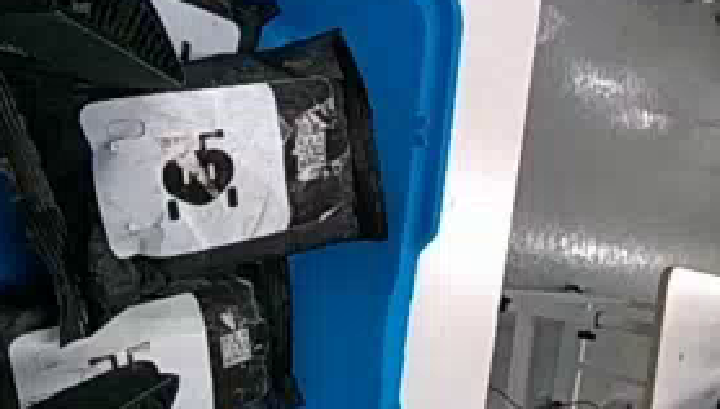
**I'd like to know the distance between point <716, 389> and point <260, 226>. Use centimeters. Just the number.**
130.4

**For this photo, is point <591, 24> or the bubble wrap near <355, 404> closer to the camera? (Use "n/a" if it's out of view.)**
n/a

